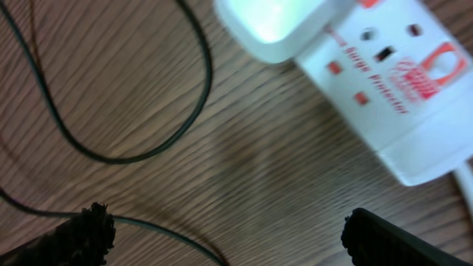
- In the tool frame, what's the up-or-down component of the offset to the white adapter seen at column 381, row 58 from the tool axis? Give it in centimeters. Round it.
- Move 5 cm up.
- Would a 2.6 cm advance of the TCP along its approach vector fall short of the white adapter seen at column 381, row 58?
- Yes.
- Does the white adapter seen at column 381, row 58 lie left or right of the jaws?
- The answer is right.
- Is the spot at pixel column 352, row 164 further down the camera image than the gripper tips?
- No.
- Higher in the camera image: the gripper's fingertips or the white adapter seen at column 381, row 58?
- In the camera image, the white adapter seen at column 381, row 58 appears higher than the gripper's fingertips.
